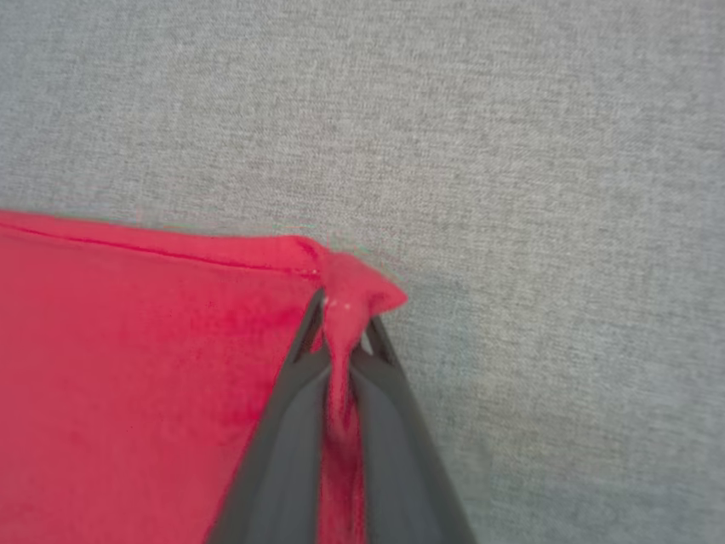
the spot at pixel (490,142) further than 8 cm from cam yes
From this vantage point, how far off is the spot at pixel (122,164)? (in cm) around 15.2 cm
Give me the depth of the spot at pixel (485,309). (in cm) around 13.2 cm
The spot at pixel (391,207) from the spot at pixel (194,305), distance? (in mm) around 75 mm
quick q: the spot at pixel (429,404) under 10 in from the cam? yes
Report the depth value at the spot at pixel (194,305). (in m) around 0.140 m
